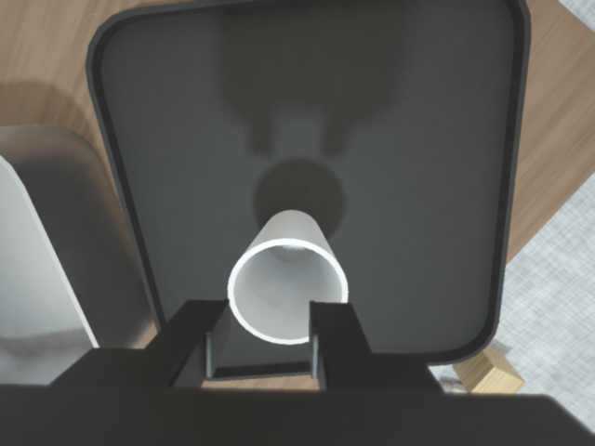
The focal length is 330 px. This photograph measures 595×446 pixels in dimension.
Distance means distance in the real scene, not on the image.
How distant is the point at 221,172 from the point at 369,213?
117 millimetres

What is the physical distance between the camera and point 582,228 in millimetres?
263

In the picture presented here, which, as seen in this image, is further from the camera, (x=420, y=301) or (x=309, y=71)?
(x=420, y=301)

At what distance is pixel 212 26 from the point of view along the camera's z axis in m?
0.22

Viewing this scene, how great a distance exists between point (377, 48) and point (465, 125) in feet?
0.27

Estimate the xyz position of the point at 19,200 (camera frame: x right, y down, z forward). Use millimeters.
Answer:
(-215, -18, 258)

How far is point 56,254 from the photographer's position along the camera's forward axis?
0.19 metres

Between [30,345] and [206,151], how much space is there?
247 mm

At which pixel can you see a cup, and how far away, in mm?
[284,279], 248 mm

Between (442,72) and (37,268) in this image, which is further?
(37,268)

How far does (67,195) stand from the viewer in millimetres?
209

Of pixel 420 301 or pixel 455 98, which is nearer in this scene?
pixel 455 98

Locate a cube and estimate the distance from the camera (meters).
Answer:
[488,373], 0.270 meters

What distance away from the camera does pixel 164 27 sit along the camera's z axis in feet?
0.72

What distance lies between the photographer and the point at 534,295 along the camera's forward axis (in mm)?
284

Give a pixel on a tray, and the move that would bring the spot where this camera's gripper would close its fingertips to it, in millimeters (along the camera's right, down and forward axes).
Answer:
(323,145), offset (30, -93, 113)

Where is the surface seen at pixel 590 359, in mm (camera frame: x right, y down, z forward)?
(268, 124, 304)

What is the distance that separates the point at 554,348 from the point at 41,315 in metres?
0.46

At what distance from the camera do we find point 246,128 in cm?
23.8

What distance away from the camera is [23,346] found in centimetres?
30.3
